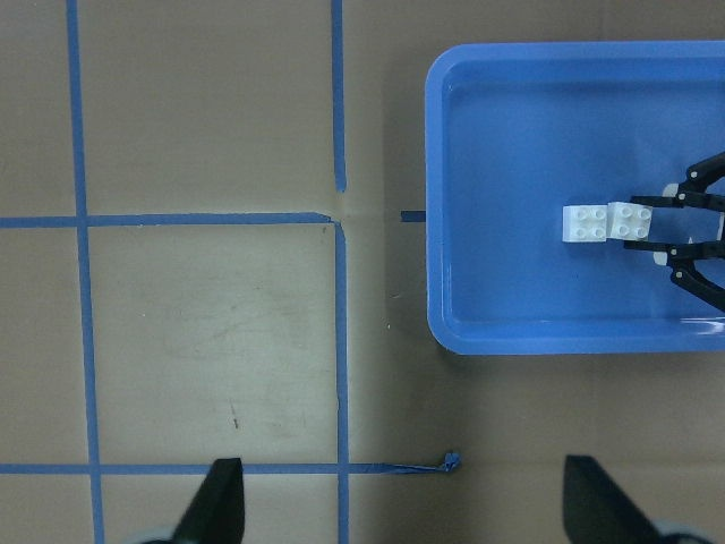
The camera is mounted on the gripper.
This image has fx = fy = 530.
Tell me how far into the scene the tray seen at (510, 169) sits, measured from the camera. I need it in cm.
Depth: 48.0 centimeters.
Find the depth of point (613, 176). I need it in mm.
It's roughly 479 millimeters from the lens.
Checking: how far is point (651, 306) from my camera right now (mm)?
The camera is 487 millimeters from point (651, 306).
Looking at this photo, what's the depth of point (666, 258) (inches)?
17.5 inches, roughly.
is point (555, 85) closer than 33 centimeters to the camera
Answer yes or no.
no
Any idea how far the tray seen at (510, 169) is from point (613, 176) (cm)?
Approximately 9.4 centimeters.
